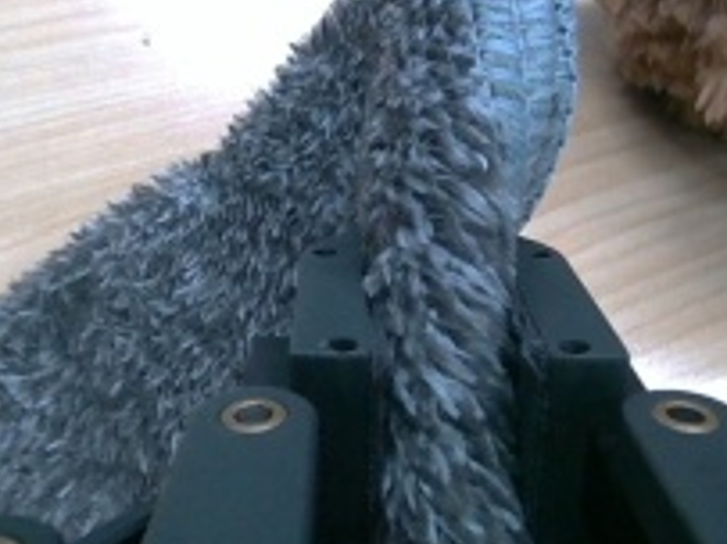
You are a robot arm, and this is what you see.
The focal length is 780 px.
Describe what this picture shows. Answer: A dark gripper holds a piece of fuzzy grey fabric above a light wood-grain surface, with something brown and fluffy in the top right corner.
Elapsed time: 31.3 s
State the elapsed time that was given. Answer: The elapsed time is 31.3 s.
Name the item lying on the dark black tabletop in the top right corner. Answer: The tabletop is light wood-grain, not black; a brown fluffy item is there.
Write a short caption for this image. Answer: Fuzzy grey fabric between gripper jaws
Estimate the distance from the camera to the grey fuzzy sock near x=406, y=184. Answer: Approx. 0.100 meters
